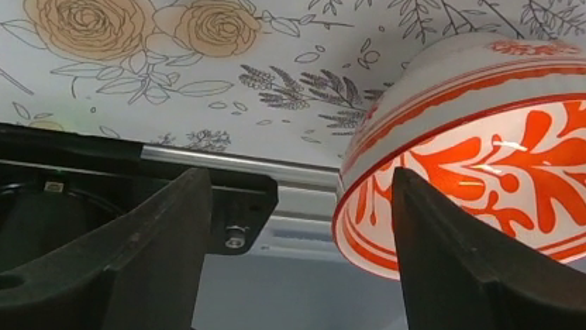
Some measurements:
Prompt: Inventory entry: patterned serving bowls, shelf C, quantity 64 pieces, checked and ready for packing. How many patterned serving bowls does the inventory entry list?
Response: 64 pieces

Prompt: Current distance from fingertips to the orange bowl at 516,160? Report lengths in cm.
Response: around 11.7cm

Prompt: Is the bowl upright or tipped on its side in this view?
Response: Tipped on its side

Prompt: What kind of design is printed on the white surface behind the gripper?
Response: It has line-drawn flowers, leaves and sprigs, with some of the blooms coloured tan.

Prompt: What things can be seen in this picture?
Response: A patterned bowl, a floral-printed surface, a black object with a metal screw or bolt, and two dark gripper fingers.

